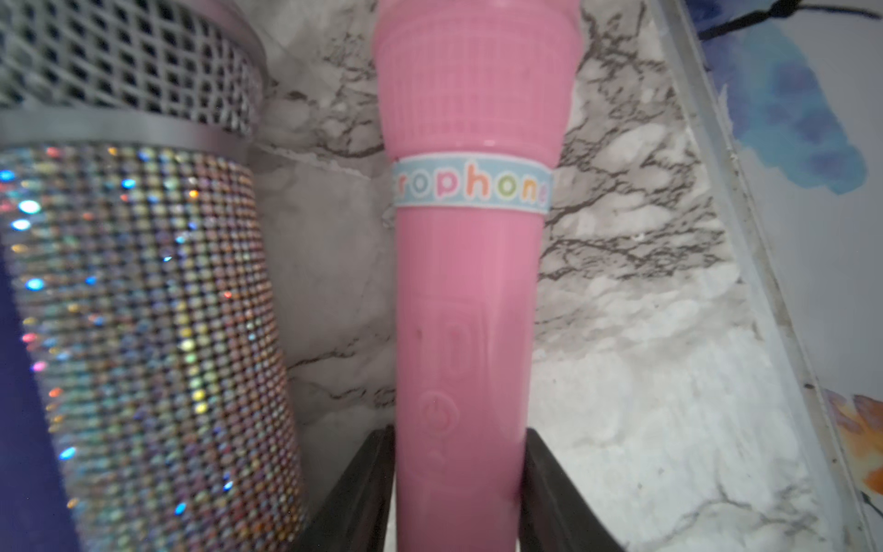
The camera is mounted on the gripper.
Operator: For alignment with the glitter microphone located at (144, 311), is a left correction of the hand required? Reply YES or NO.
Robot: YES
